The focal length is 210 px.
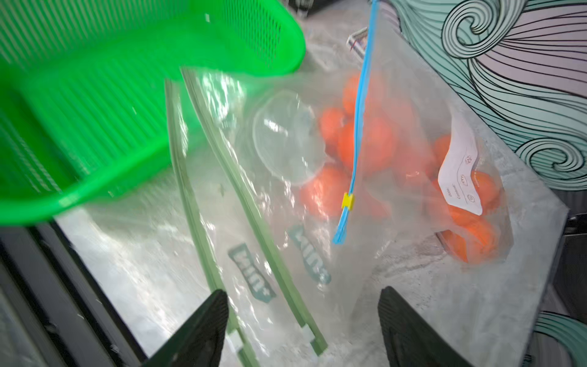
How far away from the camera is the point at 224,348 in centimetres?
25.0

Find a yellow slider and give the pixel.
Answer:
(348, 201)

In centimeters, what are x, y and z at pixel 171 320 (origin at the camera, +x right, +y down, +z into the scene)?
(-14.9, 15.1, 24.0)

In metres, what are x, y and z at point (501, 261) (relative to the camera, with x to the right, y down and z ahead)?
(0.378, 0.138, 0.383)

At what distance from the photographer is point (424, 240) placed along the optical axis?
0.354 metres

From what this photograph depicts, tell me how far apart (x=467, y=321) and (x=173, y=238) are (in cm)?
45.9

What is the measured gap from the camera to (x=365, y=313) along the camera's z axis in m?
0.294

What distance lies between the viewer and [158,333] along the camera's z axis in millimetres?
234

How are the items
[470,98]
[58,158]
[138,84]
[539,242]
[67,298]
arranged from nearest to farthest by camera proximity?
[67,298], [58,158], [138,84], [539,242], [470,98]

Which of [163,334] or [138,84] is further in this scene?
[138,84]

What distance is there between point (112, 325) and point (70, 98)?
0.283m

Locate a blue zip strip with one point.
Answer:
(359,105)

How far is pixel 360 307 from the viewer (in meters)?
0.295

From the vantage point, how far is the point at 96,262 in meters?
0.239

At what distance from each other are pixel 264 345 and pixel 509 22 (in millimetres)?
675

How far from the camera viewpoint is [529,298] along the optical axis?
1.228 ft

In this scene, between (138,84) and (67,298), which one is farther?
(138,84)

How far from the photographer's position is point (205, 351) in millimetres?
77

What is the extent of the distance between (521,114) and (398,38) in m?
0.318
